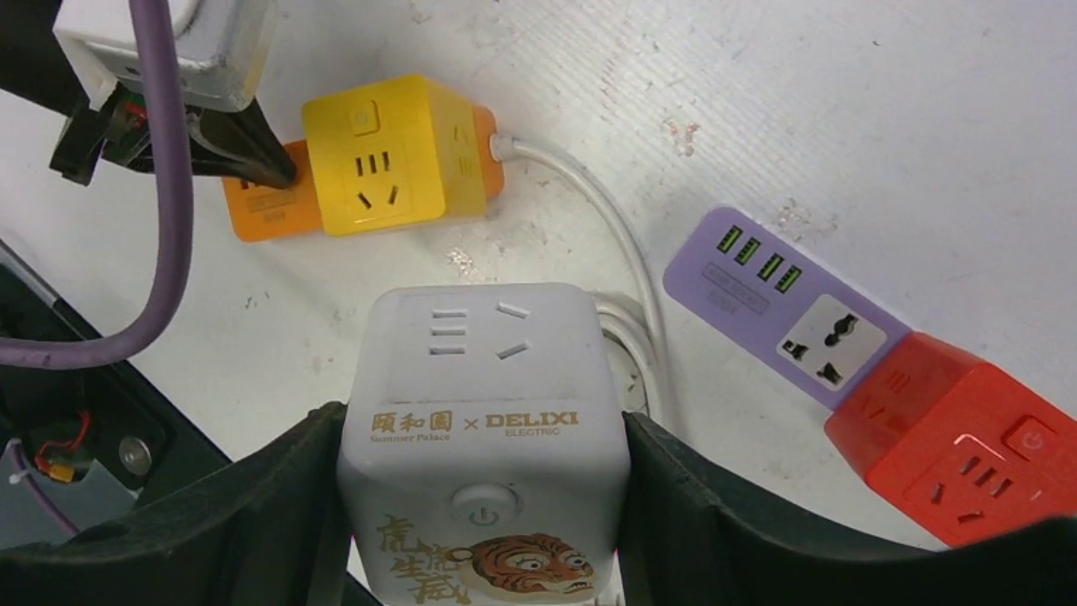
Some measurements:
Question: how wide the adapter at (486, 453) is?
Answer: Edge to edge, the adapter at (486, 453) spans 5.3 cm.

Question: Out of the plug at (982, 460) and the adapter at (486, 453), which is closer in?
Answer: Measured from the camera, the closer of the plug at (982, 460) and the adapter at (486, 453) is the adapter.

Question: What size is the purple power strip along its longest edge?
Answer: End to end, the purple power strip spans about 9.9 cm.

Question: Ignore everything else; how wide is the purple power strip?
Answer: From the image, the width of the purple power strip is estimated at 4.8 cm.

Question: How far away from the viewer does the purple power strip sit?
Answer: The depth of the purple power strip is 28.0 cm.

